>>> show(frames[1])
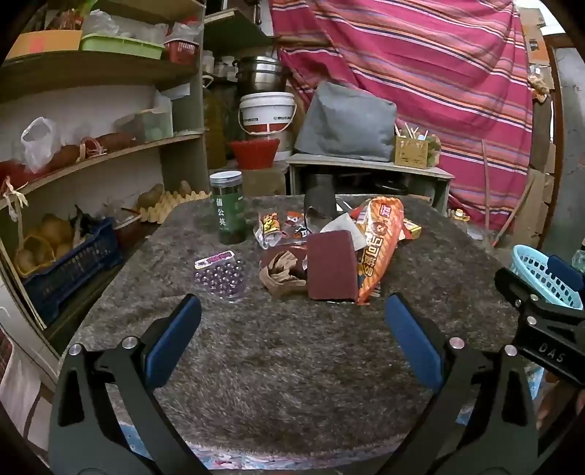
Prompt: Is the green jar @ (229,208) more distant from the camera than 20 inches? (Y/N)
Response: N.

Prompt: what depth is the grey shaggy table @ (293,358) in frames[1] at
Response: 7.8 inches.

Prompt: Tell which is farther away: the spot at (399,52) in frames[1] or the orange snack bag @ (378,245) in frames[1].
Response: The spot at (399,52) in frames[1].

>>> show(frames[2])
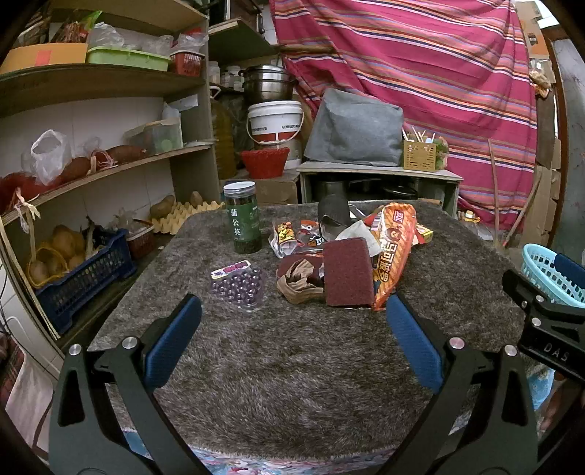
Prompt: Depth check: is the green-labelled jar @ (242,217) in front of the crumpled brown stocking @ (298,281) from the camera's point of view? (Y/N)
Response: N.

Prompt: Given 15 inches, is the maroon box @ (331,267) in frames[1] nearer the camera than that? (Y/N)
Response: Y.

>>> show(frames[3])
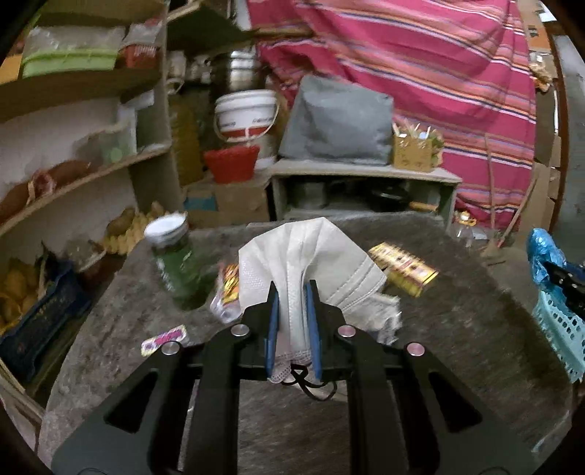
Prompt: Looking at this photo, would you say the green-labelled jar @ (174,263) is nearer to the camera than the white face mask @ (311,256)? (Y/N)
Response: N.

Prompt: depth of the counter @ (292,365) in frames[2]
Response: 7.8 inches.

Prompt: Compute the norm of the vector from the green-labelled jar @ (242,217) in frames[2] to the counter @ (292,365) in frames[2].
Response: 10.5 inches.

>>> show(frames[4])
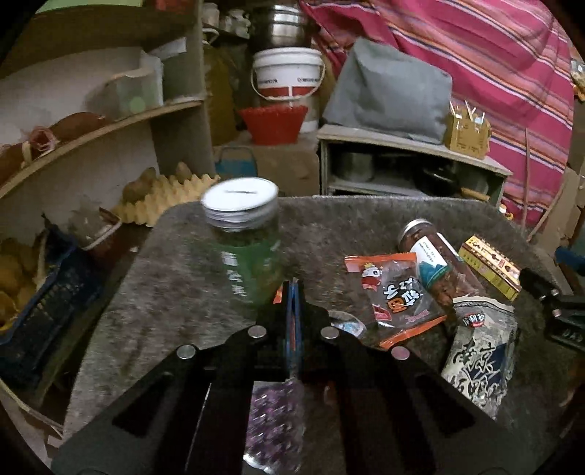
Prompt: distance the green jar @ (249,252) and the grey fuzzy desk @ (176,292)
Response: 5.5 inches.

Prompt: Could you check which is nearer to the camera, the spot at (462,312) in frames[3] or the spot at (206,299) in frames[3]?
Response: The spot at (462,312) in frames[3].

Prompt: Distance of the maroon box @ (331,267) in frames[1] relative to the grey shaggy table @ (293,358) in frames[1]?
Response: 4.7 inches.

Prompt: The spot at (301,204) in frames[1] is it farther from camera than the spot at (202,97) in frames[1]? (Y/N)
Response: N.

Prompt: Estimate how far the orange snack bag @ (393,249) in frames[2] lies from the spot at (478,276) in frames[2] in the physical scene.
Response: 7.3 inches.

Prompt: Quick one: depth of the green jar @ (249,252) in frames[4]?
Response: 6.6 inches.

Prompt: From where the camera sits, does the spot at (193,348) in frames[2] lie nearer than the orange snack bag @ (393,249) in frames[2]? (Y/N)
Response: Y.

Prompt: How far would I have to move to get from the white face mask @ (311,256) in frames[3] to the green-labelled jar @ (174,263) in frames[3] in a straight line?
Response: 8.1 inches.

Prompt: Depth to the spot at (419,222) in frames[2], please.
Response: 19.0 inches.

